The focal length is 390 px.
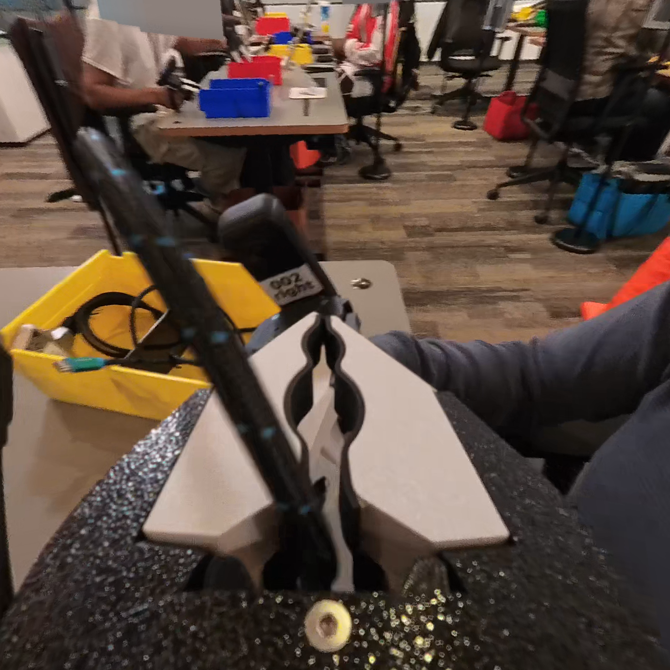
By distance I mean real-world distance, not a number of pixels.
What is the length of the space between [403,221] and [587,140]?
1057 millimetres

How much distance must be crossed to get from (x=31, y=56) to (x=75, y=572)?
7.332 feet

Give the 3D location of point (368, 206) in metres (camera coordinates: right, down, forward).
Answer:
(0.218, -0.845, 2.618)

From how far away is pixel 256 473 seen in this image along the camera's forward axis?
71 mm

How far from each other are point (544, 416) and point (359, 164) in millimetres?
3125

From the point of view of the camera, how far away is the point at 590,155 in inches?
92.29

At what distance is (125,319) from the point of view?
0.589 metres

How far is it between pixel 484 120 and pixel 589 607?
488.9 cm

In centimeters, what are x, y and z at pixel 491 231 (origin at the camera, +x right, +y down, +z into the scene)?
(91.7, -60.2, 234.2)

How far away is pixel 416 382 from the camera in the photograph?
0.326ft

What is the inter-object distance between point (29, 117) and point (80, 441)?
4.651 m

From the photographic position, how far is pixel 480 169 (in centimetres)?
310.3

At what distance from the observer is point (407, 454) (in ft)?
0.255

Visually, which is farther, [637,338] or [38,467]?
[38,467]

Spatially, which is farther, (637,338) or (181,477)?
(637,338)

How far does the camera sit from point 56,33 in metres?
1.598

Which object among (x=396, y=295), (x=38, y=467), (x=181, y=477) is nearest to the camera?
(x=181, y=477)

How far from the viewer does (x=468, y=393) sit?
0.388 meters

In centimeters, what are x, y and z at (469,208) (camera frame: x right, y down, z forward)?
(86.7, -80.6, 257.7)

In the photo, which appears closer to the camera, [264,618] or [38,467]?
[264,618]

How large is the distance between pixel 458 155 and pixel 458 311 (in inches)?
85.00

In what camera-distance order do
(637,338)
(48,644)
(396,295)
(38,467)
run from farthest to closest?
(396,295), (38,467), (637,338), (48,644)

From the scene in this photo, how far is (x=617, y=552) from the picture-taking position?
301mm
